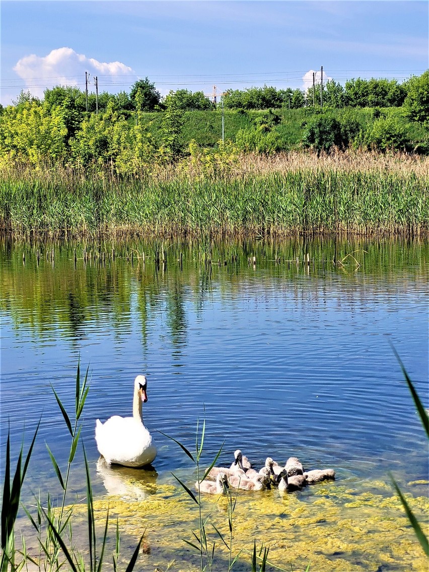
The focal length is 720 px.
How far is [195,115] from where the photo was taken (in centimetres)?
6775

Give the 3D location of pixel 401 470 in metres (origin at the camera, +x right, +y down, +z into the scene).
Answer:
(1.42, 1.40, 5.44)

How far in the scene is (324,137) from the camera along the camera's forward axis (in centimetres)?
4928

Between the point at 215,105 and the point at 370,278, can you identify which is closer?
the point at 370,278

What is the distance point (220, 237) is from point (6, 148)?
2042 cm

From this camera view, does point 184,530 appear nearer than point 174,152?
Yes

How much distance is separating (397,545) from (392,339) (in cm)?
514

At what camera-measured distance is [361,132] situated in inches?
1983

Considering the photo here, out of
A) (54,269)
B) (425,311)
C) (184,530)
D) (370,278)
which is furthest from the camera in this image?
(54,269)

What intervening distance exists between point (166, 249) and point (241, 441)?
44.8 feet

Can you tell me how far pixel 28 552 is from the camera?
434 cm

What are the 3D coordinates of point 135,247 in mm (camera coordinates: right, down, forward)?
(-2289, -1112, 20734)

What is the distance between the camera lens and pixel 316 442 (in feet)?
19.9

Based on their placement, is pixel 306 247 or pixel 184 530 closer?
pixel 184 530

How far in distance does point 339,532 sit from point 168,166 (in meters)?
23.6

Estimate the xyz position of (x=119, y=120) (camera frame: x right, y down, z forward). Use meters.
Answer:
(-5.67, -9.90, 42.88)

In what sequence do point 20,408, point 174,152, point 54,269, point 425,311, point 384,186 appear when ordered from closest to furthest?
point 20,408 → point 425,311 → point 54,269 → point 384,186 → point 174,152

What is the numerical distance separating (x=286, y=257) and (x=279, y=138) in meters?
41.2

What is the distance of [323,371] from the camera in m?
7.99

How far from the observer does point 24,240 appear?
2373 centimetres

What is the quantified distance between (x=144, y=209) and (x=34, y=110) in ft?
67.2

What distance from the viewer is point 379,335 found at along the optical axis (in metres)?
9.57

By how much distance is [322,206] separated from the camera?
22.3 m
